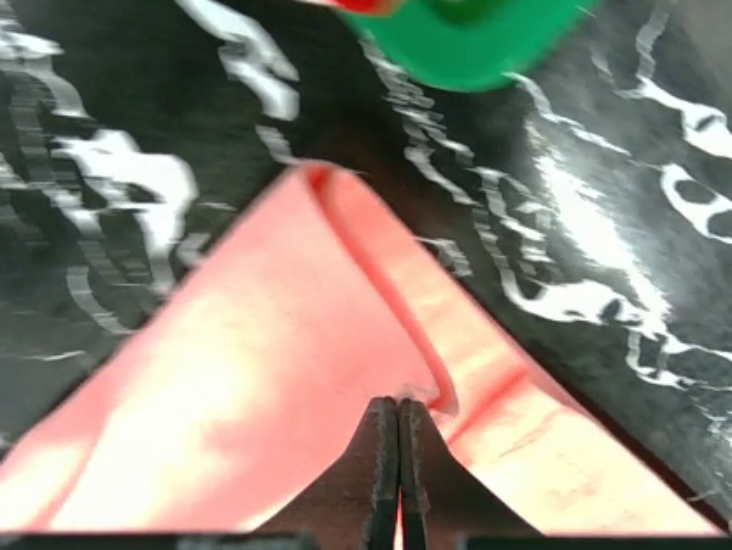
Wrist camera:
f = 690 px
Query: Camera-wise, the spot at 591,130 or the spot at 123,226, which is closer?
A: the spot at 123,226
B: the spot at 591,130
Result: B
Query: Camera-wise, the spot at 44,272 or the spot at 708,202, which is closer?
A: the spot at 44,272
B: the spot at 708,202
Result: B
Query: Let me know the depth of the spot at 84,86.
A: 3.8 inches
B: 8.2 inches
Result: B
Query: The spot at 480,398 is how far from the camera?
A: 51.7 inches
B: 8.9 inches
C: 16.0 inches
D: 28.8 inches
Result: B
Query: The spot at 123,226 to the spot at 480,398, how far?
A: 2.6 inches
B: 5.1 inches
C: 9.7 inches
D: 1.4 inches
Result: B
